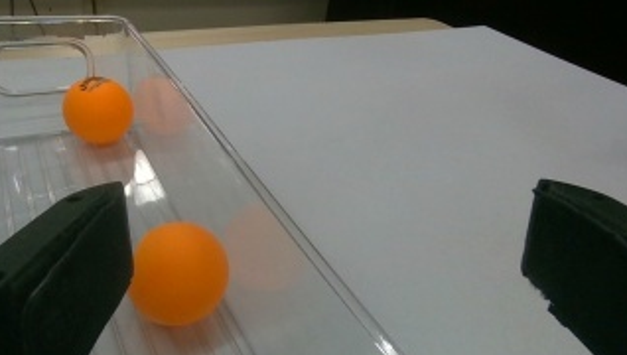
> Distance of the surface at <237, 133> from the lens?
About 12 inches.
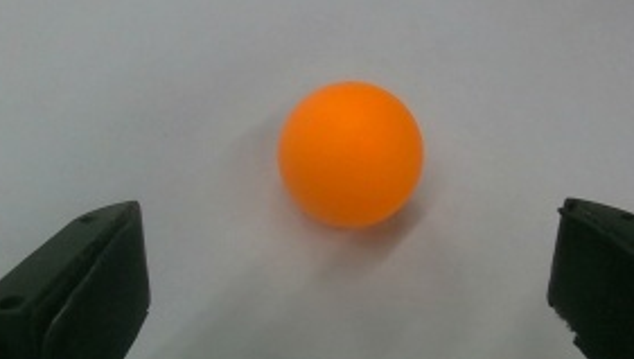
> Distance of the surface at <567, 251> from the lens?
About 3 inches.
